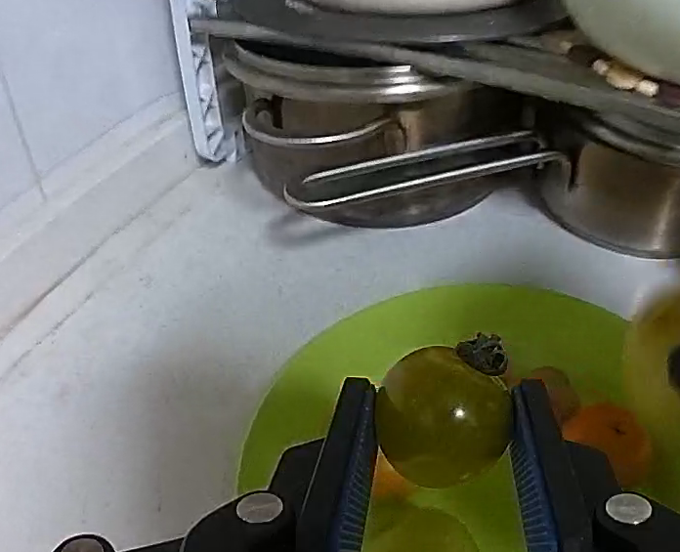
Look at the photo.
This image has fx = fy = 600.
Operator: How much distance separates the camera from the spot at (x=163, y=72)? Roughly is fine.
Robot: 41 cm.
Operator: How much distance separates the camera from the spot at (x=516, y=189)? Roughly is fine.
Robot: 41 cm.
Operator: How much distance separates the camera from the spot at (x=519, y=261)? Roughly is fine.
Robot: 36 cm.
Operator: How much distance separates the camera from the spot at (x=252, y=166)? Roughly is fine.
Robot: 46 cm.
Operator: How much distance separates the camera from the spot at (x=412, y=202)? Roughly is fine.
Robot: 37 cm.
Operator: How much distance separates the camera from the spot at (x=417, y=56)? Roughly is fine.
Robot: 29 cm.
